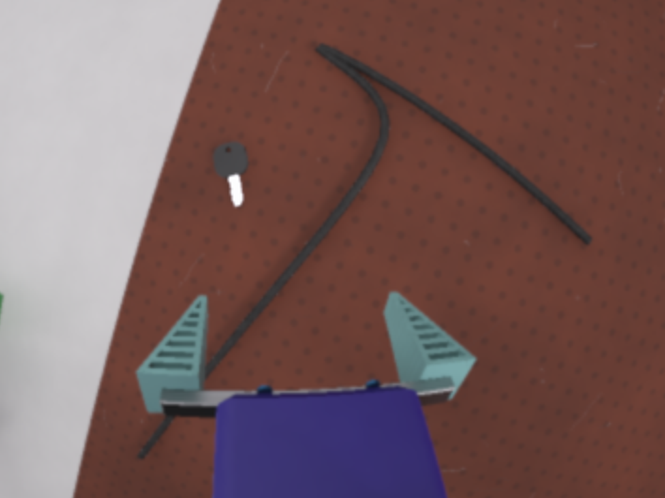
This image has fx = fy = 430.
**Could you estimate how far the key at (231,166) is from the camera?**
270 mm

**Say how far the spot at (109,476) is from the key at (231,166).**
285 mm

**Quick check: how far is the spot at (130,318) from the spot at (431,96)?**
261 mm

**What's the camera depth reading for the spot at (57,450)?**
1301 mm

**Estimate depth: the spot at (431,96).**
254 mm

